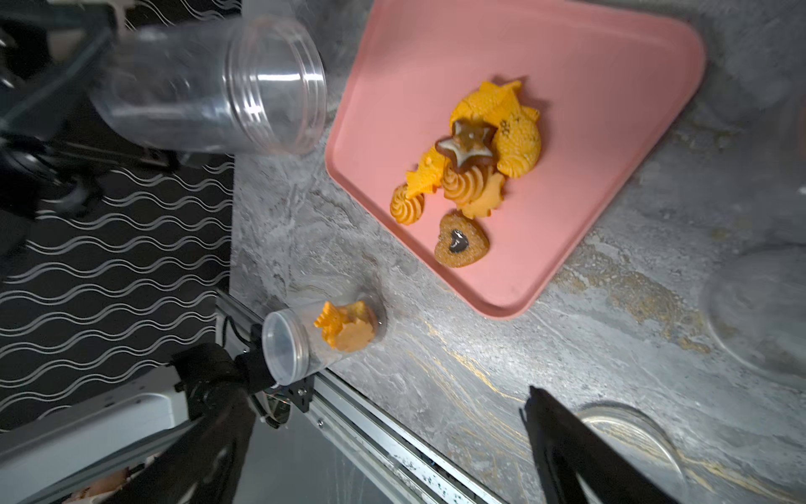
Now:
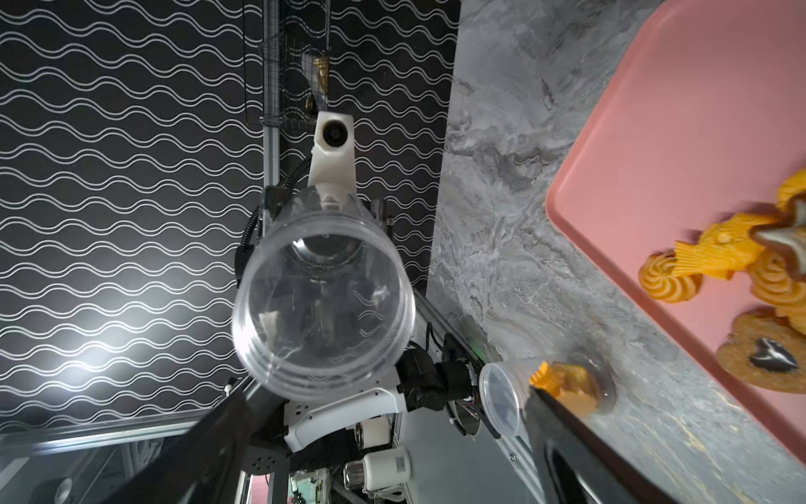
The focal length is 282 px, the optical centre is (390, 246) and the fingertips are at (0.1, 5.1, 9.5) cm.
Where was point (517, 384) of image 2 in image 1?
[298, 329]
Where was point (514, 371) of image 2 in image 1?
[297, 316]
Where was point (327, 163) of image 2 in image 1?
out of view
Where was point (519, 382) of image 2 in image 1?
[301, 326]
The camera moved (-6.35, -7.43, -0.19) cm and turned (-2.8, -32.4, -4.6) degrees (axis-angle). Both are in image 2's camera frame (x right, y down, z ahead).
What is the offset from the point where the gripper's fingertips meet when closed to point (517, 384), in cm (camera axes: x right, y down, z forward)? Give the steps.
In image 1: (298, 329)
Lens distortion: small
Without the rotation = (298, 329) rotated by (2.8, 32.4, 4.6) degrees = (456, 311)
Parallax in y = 311 - 384 = -73 px
Pixels from centre = 311 - 246 = 65 px
Depth = (focal length * move down - pixels from centre * move ahead) / parallax = (282 * (-7.43) - 65 * (-0.19)) / (-73) = (-2095.26 - (-12.35)) / (-73) = -2082.91 / (-73) = 28.5 cm
Right of the camera ~ 12.9 cm
Down from the camera ~ 13.1 cm
Offset = (right, down, depth) - fingertips = (12.9, 13.1, 28.5) - (0.1, 5.1, 9.5) = (12.8, 8.0, 19.0) cm
Would closing now pinch that exact spot? no
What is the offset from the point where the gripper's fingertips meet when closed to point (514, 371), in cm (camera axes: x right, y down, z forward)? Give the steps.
In image 1: (297, 316)
Lens distortion: small
Without the rotation = (297, 316) rotated by (2.8, 32.4, 4.6) degrees = (456, 299)
Parallax in y = 299 - 371 = -72 px
Pixels from centre = 299 - 246 = 53 px
Depth = (focal length * move down - pixels from centre * move ahead) / parallax = (282 * (-7.43) - 53 * (-0.19)) / (-72) = (-2095.26 - (-10.07)) / (-72) = -2085.19 / (-72) = 29.0 cm
Right of the camera ~ 12.8 cm
Down from the camera ~ 11.9 cm
Offset = (right, down, depth) - fingertips = (12.8, 11.9, 29.0) - (0.1, 5.1, 9.5) = (12.7, 6.8, 19.5) cm
Would closing now pinch that exact spot? no
